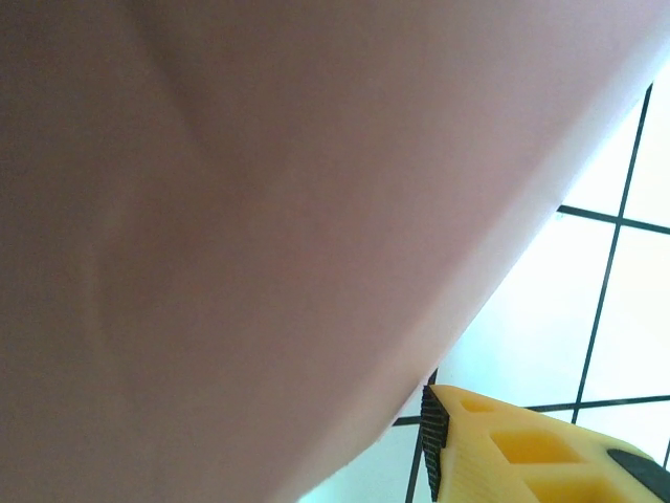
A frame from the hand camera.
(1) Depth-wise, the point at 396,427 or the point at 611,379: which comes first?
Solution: point at 396,427
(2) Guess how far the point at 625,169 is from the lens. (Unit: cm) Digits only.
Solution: 20.4
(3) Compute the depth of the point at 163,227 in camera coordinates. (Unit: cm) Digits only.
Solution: 13.2
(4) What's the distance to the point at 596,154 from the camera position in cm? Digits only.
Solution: 18.9
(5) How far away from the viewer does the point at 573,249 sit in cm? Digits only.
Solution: 19.8
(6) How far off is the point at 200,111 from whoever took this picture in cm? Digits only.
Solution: 13.6
